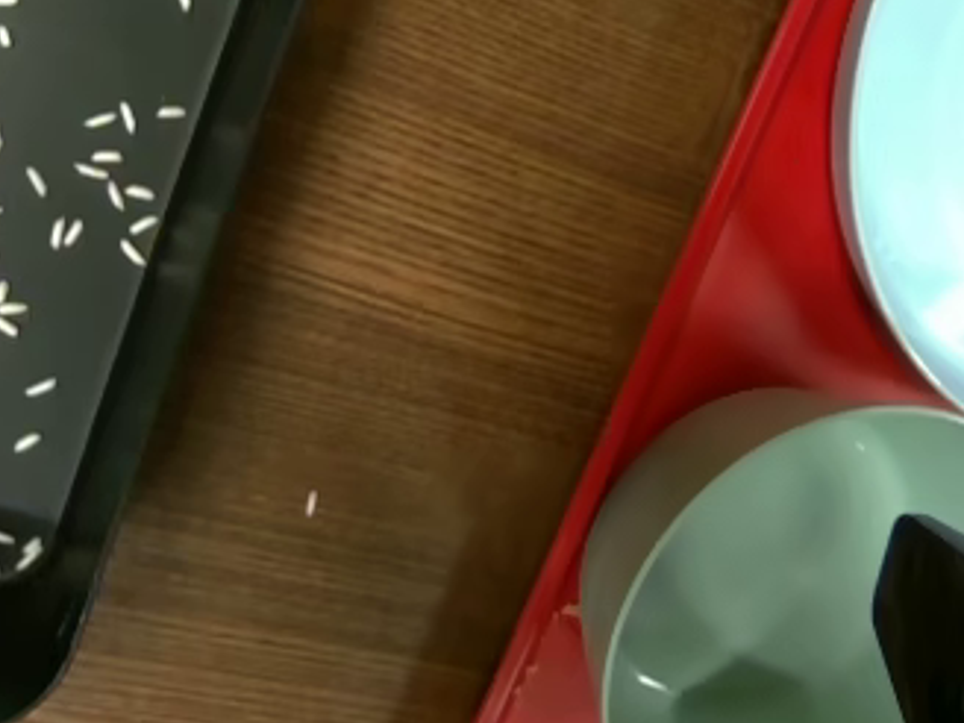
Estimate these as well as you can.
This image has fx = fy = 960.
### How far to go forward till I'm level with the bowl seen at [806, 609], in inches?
4.6 in.

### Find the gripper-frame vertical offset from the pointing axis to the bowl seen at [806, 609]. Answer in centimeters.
13.6 cm down.

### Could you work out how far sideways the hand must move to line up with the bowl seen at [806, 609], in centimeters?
10.4 cm right.

